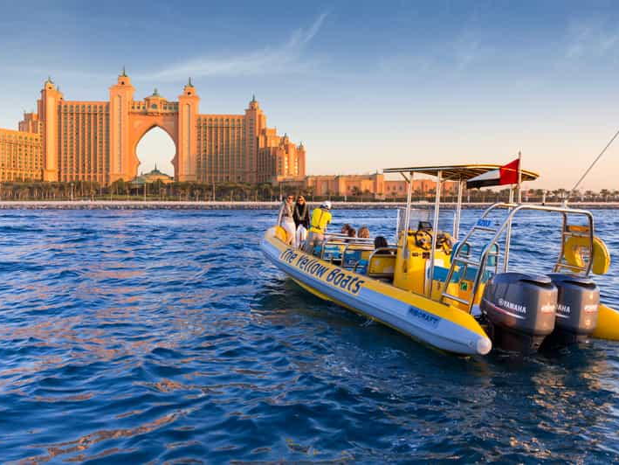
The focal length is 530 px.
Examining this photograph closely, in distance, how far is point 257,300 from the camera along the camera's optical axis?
11.5 meters

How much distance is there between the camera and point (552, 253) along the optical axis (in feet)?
74.4

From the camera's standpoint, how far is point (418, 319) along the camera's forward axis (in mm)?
7424

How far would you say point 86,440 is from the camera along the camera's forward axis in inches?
193

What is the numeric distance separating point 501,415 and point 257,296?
23.3ft

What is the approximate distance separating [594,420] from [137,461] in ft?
14.9

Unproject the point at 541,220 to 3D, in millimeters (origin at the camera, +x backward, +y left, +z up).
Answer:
(-59619, -26026, 1316)

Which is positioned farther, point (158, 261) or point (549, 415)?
point (158, 261)

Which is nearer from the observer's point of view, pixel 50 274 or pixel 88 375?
pixel 88 375

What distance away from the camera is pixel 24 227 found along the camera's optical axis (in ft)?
118

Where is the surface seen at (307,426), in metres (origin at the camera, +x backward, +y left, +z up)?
(-5.29, 0.02, -1.95)

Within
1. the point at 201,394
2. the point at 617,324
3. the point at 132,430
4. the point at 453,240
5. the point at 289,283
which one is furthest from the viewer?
the point at 289,283

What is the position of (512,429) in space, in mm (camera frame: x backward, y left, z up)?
(-5266, -2016, -1953)

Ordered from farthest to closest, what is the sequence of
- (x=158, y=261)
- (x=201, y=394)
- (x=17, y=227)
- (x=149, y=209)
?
(x=149, y=209) → (x=17, y=227) → (x=158, y=261) → (x=201, y=394)

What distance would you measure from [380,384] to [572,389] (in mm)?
2269

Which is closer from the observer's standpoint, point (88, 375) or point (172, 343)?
point (88, 375)

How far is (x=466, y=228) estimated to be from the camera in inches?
1500

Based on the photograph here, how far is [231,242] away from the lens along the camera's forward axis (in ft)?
87.5

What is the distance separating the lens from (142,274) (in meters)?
15.0

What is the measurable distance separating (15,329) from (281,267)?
5.58 meters

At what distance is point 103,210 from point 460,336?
74.8 m

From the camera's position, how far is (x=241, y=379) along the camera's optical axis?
6538 millimetres

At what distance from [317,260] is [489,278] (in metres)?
3.93
